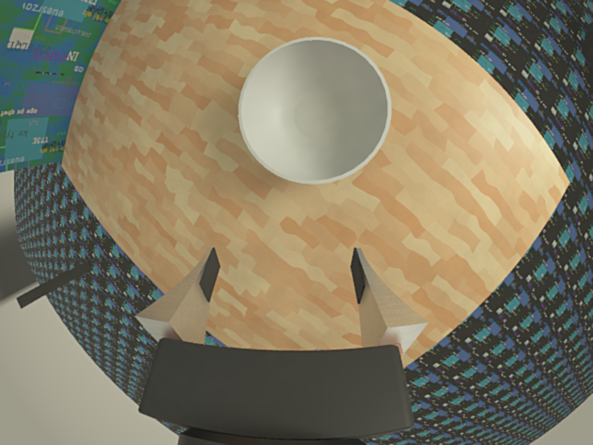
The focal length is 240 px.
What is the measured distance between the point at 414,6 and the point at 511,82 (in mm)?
541

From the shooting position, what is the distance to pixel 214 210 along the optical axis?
28.0cm

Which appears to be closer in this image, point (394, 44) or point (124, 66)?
point (394, 44)

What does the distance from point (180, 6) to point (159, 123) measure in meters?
0.183

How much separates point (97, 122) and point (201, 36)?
250mm

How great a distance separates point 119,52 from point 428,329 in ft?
2.058

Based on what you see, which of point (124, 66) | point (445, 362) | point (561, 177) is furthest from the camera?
point (445, 362)

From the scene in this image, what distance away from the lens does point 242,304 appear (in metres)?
0.308

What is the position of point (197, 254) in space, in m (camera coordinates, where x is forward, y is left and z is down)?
(0.304, 0.133, 0.043)

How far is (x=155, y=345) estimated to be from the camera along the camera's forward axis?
63.56 inches

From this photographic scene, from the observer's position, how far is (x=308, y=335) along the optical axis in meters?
0.297

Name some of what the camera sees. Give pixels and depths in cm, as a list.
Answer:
- bowl (314, 110): 22.0 cm

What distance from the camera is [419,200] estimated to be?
0.222 metres

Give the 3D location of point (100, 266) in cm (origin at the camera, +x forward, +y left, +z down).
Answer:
(154.3, 165.8, 37.2)

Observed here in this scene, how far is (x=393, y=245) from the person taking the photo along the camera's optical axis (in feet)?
0.789

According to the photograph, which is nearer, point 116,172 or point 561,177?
point 561,177

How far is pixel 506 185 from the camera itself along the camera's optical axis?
0.191 metres

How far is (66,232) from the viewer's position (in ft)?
5.335
